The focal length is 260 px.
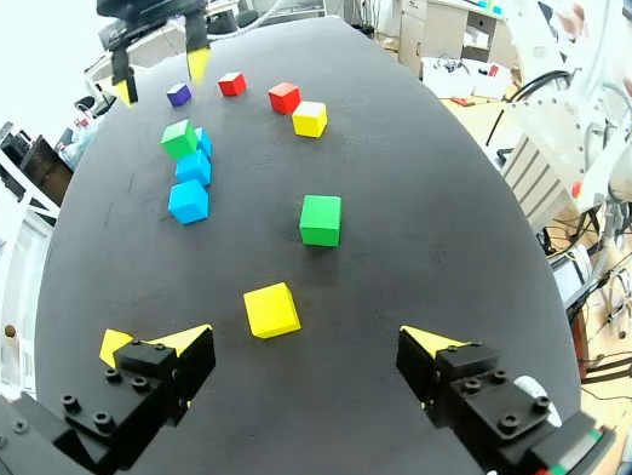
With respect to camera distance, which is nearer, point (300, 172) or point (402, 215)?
point (402, 215)

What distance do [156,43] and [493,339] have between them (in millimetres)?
3184

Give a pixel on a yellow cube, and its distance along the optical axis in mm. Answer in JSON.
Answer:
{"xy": [271, 310], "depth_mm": 164}

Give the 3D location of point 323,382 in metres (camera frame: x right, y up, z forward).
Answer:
(0.007, -0.105, 0.164)

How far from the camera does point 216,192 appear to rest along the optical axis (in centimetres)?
25.6

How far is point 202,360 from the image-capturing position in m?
0.085

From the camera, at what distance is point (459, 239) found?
207 millimetres

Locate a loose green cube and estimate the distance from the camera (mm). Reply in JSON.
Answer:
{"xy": [320, 219], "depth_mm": 193}

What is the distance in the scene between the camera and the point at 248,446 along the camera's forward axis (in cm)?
14.0

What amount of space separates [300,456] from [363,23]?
291.3cm

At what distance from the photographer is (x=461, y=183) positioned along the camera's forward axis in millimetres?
236

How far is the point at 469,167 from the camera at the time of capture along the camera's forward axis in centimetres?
24.5

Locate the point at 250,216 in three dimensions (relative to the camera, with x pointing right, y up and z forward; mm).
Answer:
(-63, 20, 236)

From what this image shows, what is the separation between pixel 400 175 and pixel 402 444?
243 mm

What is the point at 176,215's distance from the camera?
22.3 cm

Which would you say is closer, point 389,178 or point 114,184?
point 389,178

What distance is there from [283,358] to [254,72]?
46.0 centimetres

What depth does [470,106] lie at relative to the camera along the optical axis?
1.486 metres

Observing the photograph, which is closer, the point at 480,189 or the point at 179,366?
the point at 179,366
